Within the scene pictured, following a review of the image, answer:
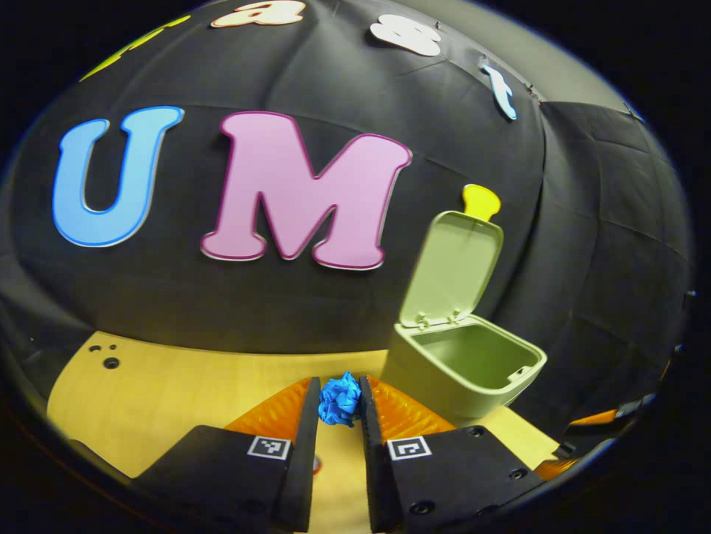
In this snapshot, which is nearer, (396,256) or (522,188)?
(396,256)

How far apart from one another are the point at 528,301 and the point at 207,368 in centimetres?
107.5

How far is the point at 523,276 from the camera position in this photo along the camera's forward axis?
755mm

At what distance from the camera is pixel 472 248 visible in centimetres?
36.4

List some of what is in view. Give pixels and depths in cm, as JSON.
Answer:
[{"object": "blue crumpled paper", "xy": [338, 398], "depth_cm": 11.2}, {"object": "green garbage bin", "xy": [466, 367], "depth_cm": 41.8}, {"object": "worktop", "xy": [173, 400], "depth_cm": 31.2}]

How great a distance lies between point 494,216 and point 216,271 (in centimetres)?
72.7

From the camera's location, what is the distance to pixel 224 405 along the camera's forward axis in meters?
0.361

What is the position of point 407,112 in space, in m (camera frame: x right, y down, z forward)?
(0.119, -0.375, 0.400)

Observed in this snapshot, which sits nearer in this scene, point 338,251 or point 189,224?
point 189,224

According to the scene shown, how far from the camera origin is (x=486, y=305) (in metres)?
0.777

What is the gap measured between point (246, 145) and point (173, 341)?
0.552 meters

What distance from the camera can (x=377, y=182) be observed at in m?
0.442

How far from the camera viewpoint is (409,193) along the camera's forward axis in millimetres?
475

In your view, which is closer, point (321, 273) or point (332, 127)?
point (332, 127)

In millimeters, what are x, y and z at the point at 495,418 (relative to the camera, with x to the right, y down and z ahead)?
(387, 448, 426)

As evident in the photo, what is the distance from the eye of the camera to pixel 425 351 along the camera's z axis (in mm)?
280

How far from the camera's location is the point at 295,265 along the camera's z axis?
0.460m

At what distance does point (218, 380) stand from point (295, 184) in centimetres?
51.8
